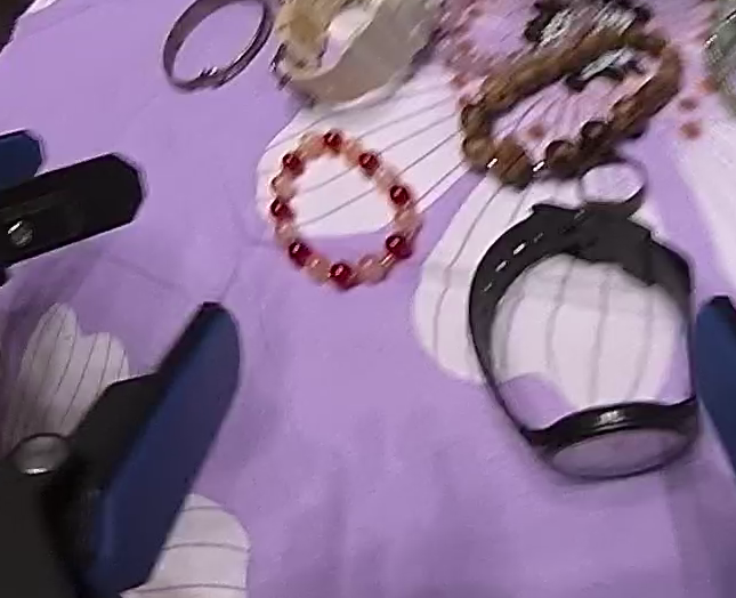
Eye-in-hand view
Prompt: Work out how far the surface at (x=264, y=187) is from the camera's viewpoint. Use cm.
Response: Approximately 25.5cm.

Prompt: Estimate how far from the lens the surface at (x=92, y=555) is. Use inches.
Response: Approximately 3.1in.

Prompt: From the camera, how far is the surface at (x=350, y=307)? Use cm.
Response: Approximately 21.7cm.

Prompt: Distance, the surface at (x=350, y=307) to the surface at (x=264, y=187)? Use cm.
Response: Approximately 6.6cm.

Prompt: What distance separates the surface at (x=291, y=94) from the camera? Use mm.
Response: Approximately 271mm.

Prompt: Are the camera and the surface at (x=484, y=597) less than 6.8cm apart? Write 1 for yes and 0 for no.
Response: 0

